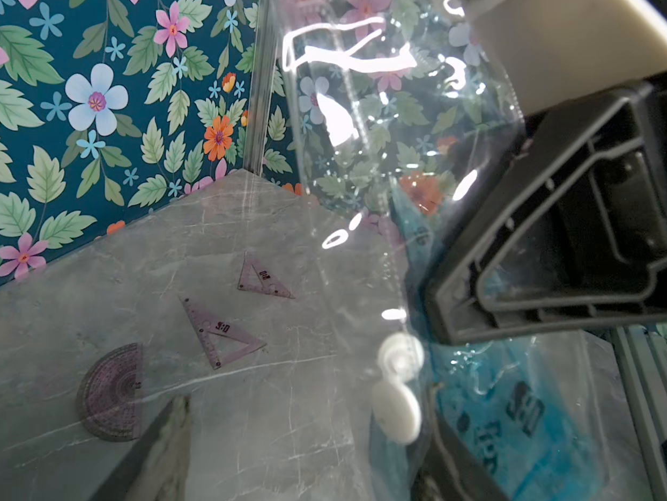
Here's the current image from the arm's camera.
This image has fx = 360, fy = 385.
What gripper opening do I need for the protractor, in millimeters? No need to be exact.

About 54mm

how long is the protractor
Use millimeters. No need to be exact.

About 86mm

